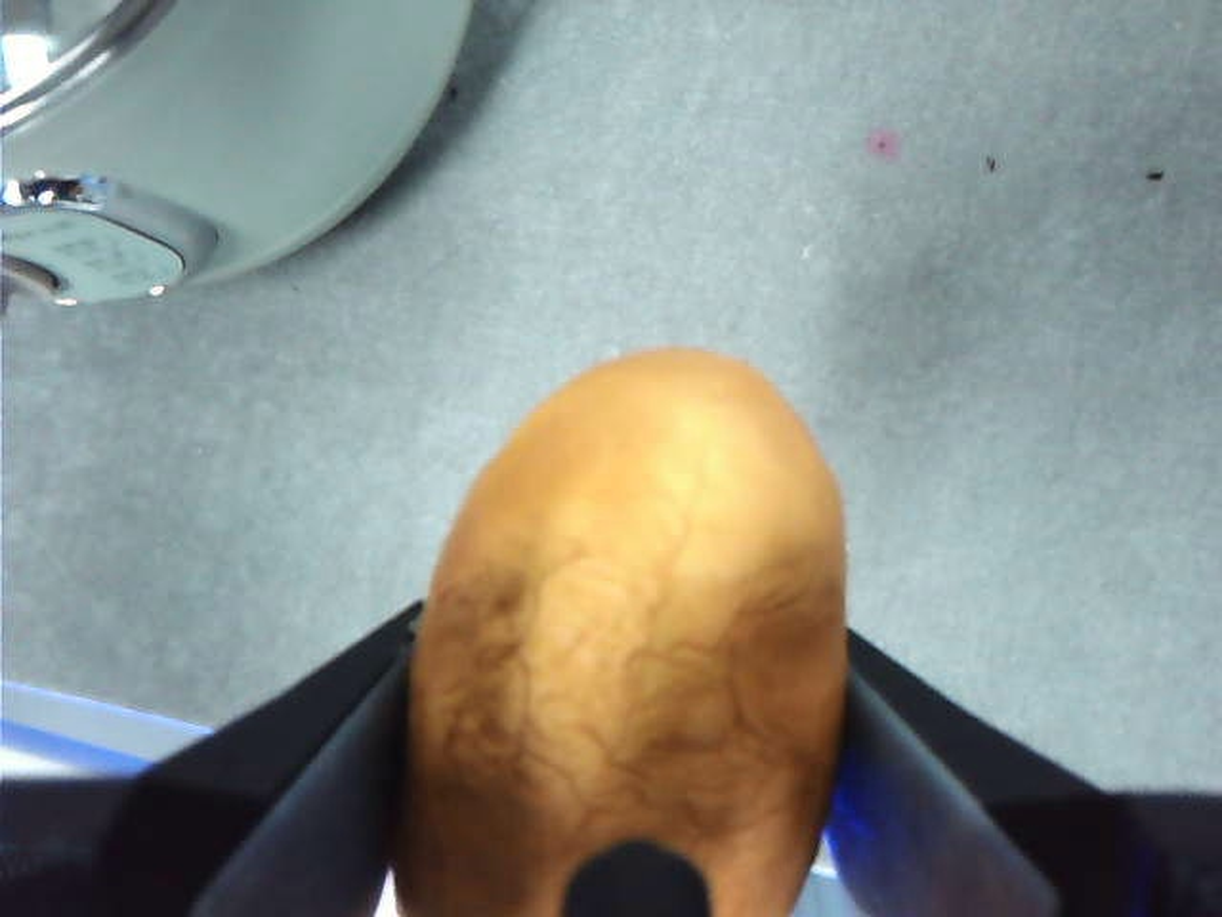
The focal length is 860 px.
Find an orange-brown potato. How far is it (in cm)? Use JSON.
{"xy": [631, 669], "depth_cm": 8.5}
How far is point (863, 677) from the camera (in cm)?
10.6
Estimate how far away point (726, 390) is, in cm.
10.1
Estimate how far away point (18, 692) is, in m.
0.351
